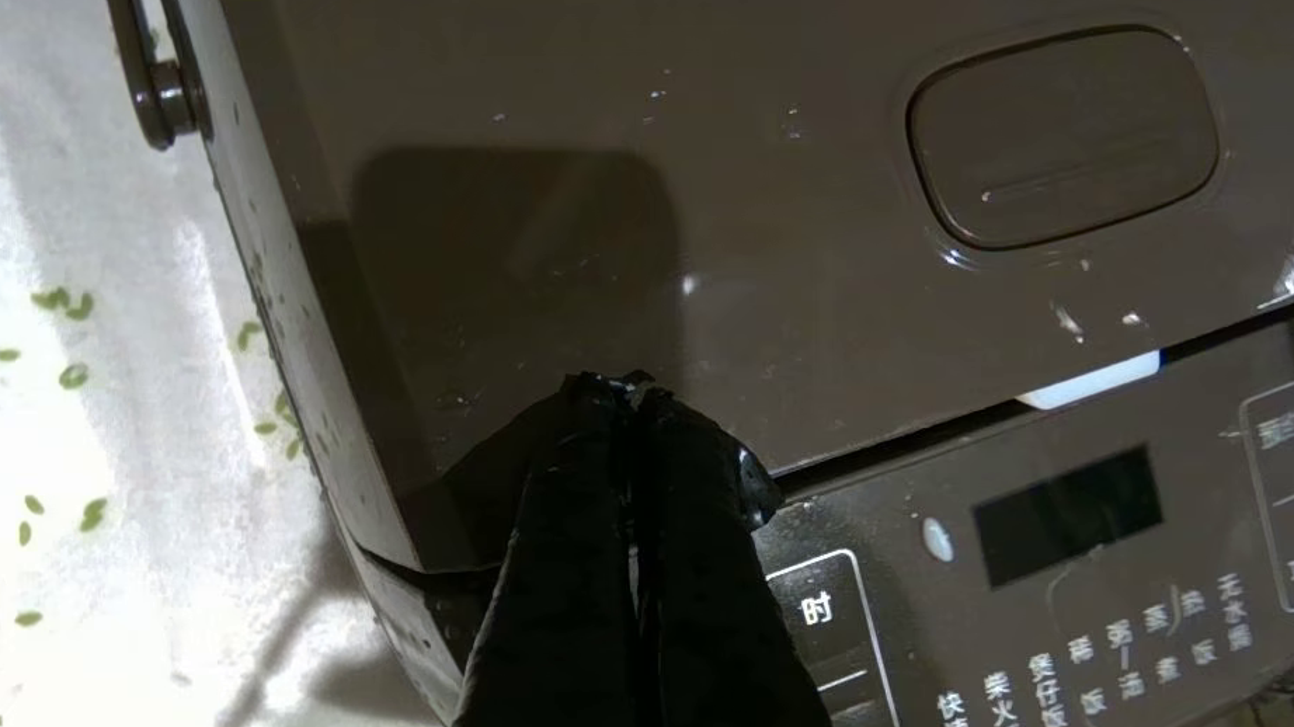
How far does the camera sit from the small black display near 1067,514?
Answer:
15 centimeters
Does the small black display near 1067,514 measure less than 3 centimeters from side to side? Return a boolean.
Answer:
true
